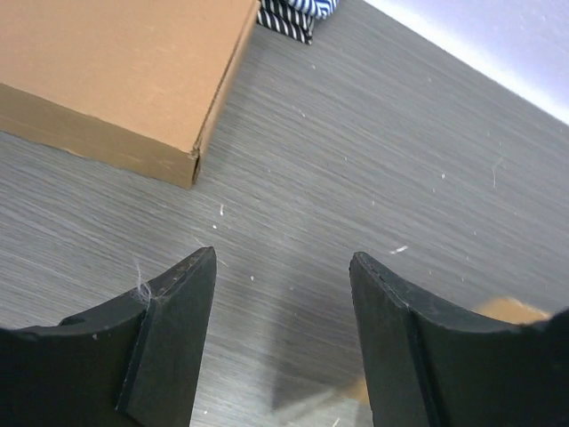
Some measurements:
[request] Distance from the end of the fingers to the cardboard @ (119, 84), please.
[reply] 7.7in.
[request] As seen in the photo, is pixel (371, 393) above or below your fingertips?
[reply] Below.
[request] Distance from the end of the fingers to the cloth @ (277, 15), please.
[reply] 13.5in.
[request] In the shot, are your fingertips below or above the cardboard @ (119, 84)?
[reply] Below.
